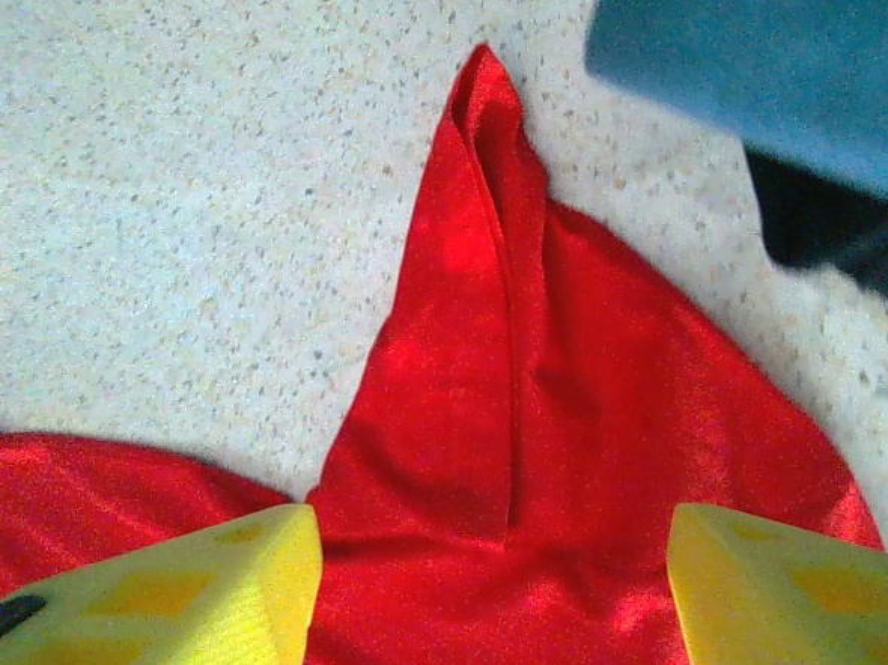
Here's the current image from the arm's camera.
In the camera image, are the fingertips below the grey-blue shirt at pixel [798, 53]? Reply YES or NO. YES
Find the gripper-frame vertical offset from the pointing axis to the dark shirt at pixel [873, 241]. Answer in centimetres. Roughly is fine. up 4
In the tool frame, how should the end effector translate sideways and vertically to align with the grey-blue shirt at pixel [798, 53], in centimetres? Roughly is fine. right 4; up 7
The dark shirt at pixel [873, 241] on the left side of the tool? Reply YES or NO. NO
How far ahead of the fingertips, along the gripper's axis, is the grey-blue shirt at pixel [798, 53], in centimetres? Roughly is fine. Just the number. 1
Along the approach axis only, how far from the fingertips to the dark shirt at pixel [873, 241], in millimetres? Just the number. 22
